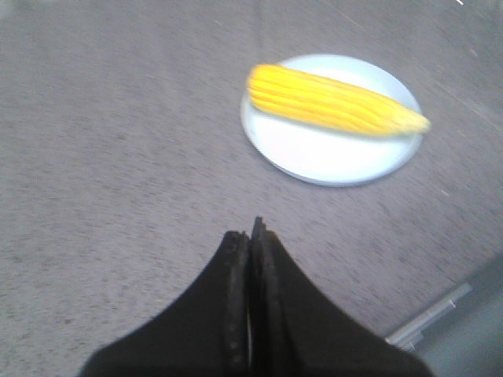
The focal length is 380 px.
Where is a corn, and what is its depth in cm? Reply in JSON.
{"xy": [284, 92], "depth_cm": 39.4}
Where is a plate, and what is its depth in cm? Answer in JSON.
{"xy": [317, 155], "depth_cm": 39.3}
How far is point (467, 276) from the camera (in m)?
0.314
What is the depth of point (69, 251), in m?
0.347
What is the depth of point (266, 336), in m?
0.079
